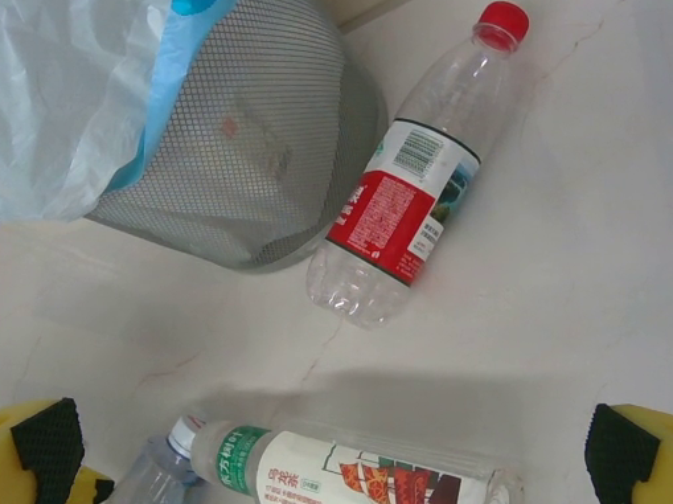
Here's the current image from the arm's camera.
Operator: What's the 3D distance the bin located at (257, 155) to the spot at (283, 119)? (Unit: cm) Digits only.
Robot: 2.8
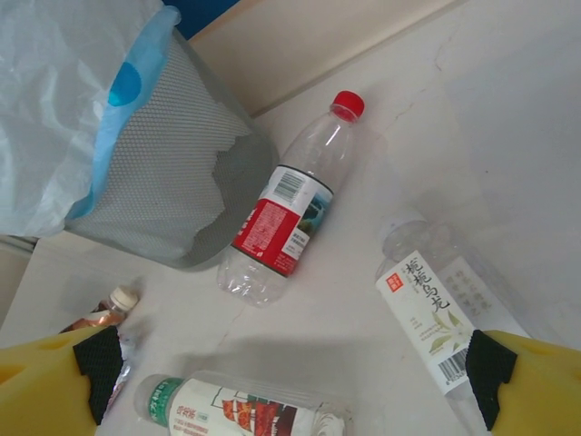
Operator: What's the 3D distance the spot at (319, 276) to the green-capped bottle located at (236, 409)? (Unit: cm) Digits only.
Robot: 13.3
